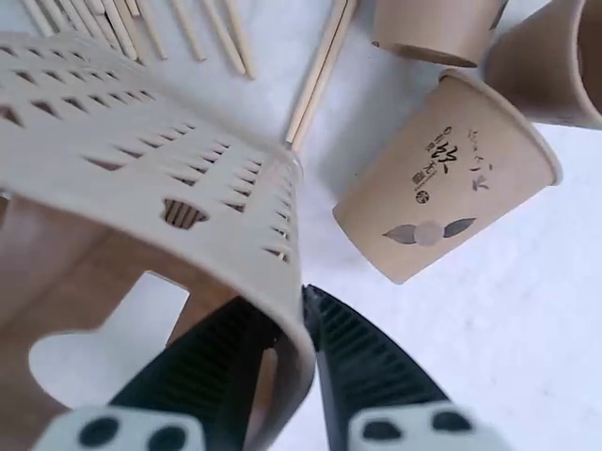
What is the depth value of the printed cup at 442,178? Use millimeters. 182mm
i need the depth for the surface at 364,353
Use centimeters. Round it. 10cm
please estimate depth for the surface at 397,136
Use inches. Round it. 8in
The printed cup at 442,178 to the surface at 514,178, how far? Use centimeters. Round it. 3cm
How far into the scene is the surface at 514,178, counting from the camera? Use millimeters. 176mm
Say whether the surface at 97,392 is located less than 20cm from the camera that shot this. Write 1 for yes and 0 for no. 0
